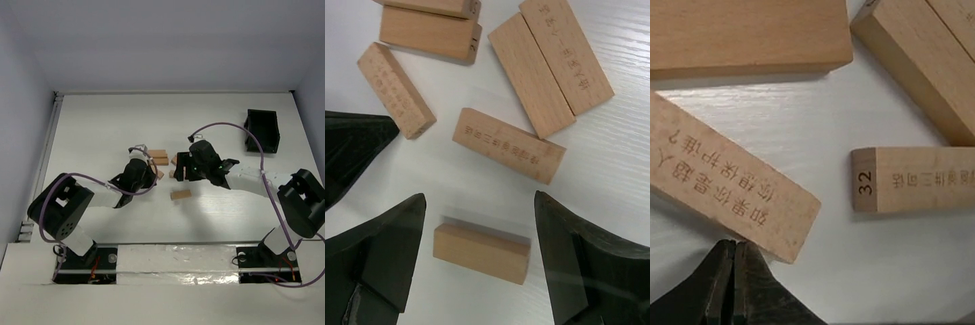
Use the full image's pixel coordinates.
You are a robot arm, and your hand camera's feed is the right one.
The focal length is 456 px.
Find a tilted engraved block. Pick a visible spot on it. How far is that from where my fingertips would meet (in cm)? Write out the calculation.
Where the fingertips would meet: at (734, 248), depth ≈ 14.9 cm
Tilted engraved block: at (702, 169), depth ≈ 13.8 cm
Ahead = object depth - fingertip depth = 13.8 - 14.9 = -1.1 cm
Right of the fingertips ≈ -0.9 cm
Down from the fingertips ≈ -2.5 cm
Straight-line distance = √(ahead² + right² + down²) = √((-1.1)² + (-0.9)² + (-2.5)²) = 2.9 cm
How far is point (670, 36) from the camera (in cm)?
13.4
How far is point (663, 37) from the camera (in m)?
0.133
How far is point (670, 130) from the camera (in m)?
0.134
